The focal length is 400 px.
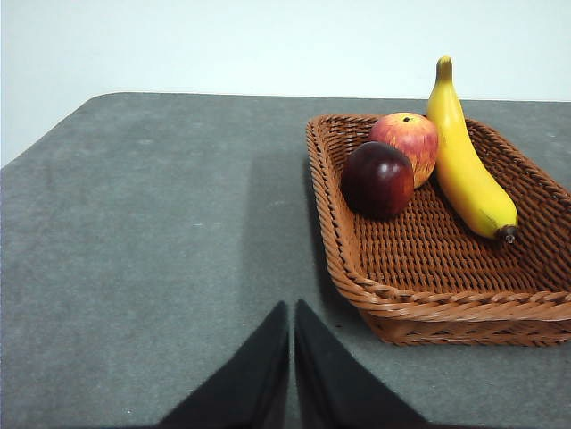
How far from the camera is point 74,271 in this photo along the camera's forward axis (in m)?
0.304

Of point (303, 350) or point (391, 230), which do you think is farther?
point (391, 230)

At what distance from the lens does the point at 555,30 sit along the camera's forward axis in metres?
0.661

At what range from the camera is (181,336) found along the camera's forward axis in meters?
0.258

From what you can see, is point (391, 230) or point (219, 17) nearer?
point (391, 230)

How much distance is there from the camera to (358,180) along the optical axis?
341 millimetres

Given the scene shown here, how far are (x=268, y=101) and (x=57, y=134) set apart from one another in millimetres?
313

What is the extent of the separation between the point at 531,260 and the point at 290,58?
1.599ft

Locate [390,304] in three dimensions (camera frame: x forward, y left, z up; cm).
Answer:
(20.7, -5.0, -4.5)

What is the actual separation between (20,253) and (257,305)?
0.638 ft

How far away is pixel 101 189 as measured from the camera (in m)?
0.405

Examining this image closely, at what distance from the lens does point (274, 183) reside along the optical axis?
0.432 meters

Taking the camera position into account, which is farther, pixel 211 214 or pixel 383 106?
pixel 383 106

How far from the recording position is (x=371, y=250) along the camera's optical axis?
0.324m

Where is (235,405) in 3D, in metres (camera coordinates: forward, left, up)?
(0.072, 0.010, -0.033)

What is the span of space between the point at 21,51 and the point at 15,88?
0.211 feet

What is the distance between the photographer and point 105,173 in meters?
0.433

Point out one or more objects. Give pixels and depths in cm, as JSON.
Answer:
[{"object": "wicker basket", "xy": [393, 295], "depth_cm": 20.9}]
